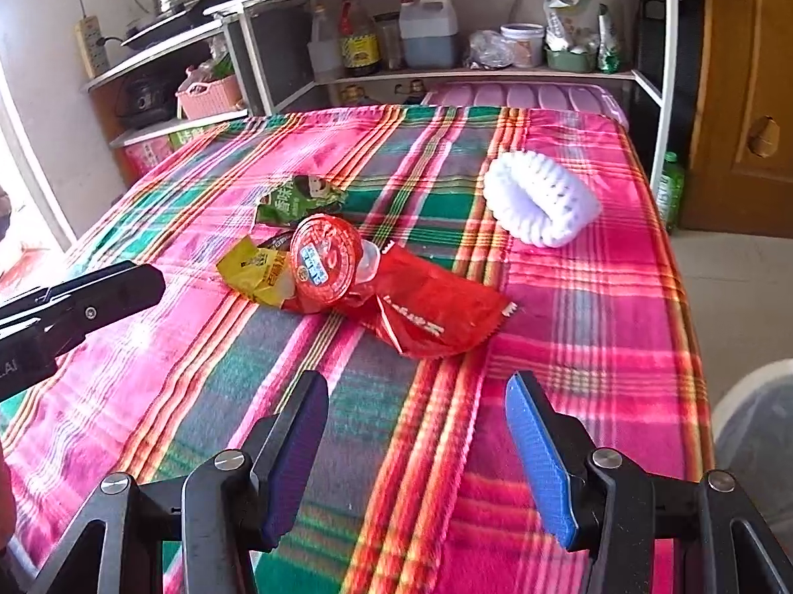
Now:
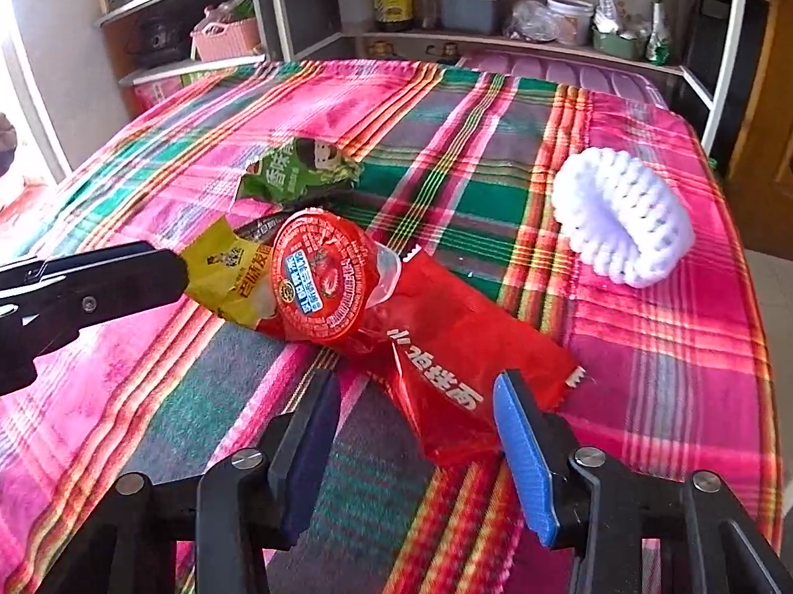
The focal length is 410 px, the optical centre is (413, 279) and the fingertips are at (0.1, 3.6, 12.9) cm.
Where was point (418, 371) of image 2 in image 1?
[395, 309]
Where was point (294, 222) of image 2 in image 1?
[304, 225]
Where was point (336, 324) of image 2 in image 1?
[338, 287]
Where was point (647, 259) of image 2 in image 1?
[557, 224]
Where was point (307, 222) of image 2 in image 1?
[313, 224]
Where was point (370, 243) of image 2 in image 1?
[355, 232]
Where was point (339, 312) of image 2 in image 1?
[339, 278]
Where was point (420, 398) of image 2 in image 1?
[396, 324]
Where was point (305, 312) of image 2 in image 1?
[317, 284]
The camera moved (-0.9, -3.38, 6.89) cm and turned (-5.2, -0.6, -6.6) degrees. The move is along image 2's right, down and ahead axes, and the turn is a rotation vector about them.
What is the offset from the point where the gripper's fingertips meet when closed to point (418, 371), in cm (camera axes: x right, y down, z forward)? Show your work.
In image 1: (395, 309)
Lens distortion: small
With the camera's turn undone = (395, 309) rotated by (5.2, 0.6, 6.6) degrees = (398, 270)
Disparity in y = 270 − 371 = -101 px
Pixels from centre = 270 − 279 = -9 px
Depth = (focal length × move down − pixels from centre × move ahead) ÷ disparity = (410 × (-3.38) − (-9) × 6.89) ÷ (-101) = (-1385.8 − (-62.01)) ÷ (-101) = -1323.79 ÷ (-101) = 13.1 cm
Right of the camera = (x − centre x) × depth ÷ focal length = (418 − 413) × 13.1 ÷ 410 = 0.2 cm
Down from the camera = (y − centre y) × depth ÷ focal length = (371 − 279) × 13.1 ÷ 410 = 2.9 cm
Offset = (right, down, depth) − fingertips = (0.2, 2.9, 13.1) − (0.1, 3.6, 12.9) = (0.1, -0.7, 0.2) cm
Between the fingers? yes
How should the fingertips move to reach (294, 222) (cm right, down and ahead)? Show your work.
In image 1: (304, 225)
Lens distortion: small
With the camera's turn undone = (304, 225) rotated by (5.2, 0.6, 6.6) degrees = (316, 175)
Disparity in y = 175 − 222 = -47 px
Pixels from centre = 175 − 279 = -104 px
Depth = (focal length × move down − pixels from centre × move ahead) ÷ disparity = (410 × (-3.38) − (-104) × 6.89) ÷ (-47) = (-1385.8 − (-716.56)) ÷ (-47) = -669.24 ÷ (-47) = 14.2 cm
Right of the camera ≈ -4.3 cm
Down from the camera ≈ -2.1 cm
Offset = (right, down, depth) − fingertips = (-4.3, -2.1, 14.2) − (0.1, 3.6, 12.9) = (-4.4, -5.7, 1.3) cm
Between the fingers? no
